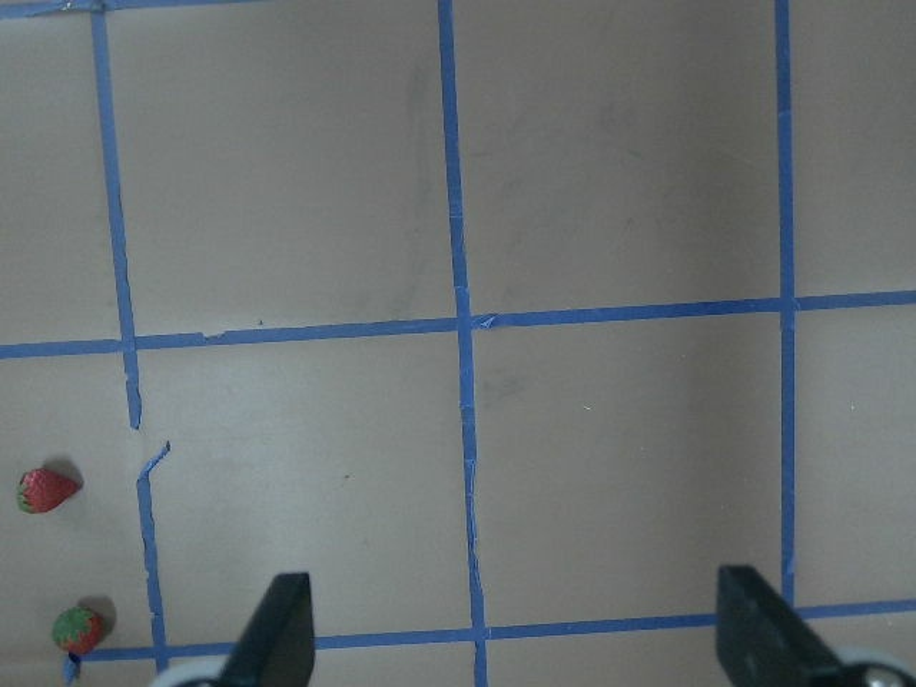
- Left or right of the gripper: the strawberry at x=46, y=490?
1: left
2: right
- 1
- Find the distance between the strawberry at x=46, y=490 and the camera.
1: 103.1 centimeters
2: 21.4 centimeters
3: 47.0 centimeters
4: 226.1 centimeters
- 3
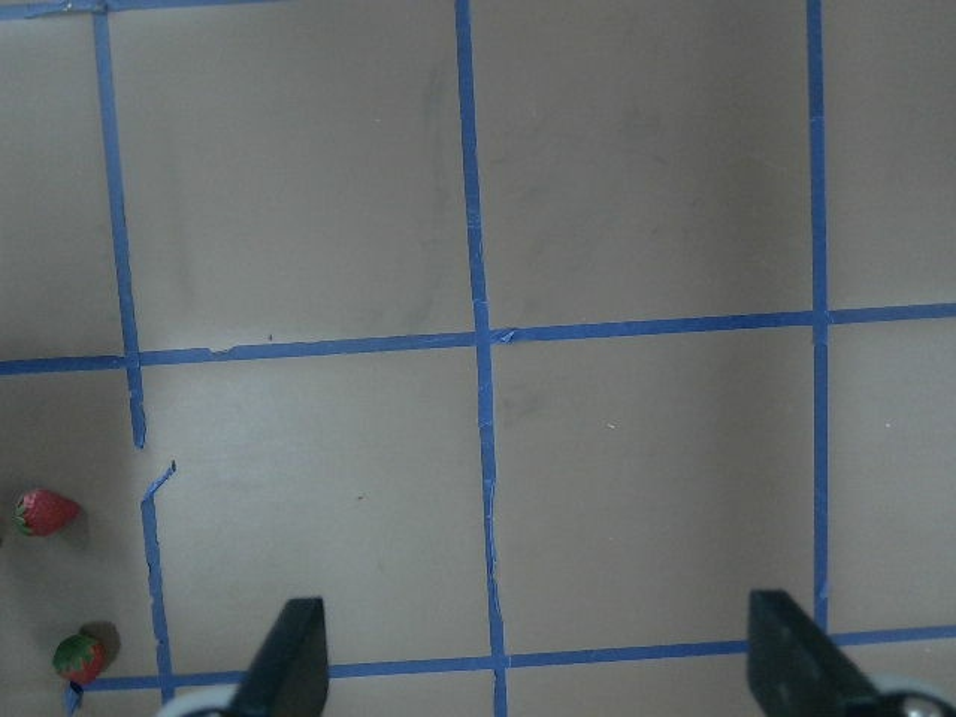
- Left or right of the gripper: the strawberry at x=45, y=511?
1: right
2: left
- 2
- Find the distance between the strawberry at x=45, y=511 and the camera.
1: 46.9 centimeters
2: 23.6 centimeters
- 1
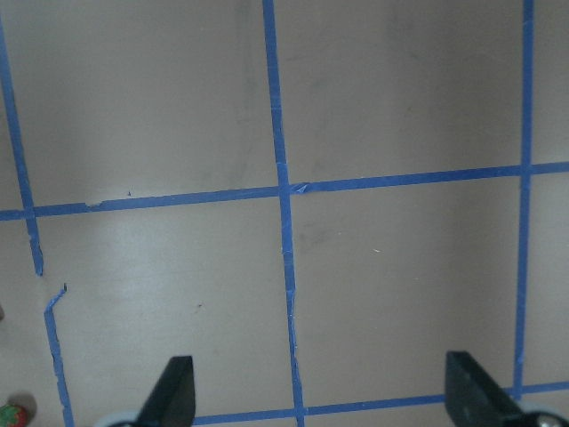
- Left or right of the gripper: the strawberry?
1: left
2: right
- 1
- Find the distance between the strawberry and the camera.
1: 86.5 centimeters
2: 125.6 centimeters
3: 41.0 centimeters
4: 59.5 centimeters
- 3
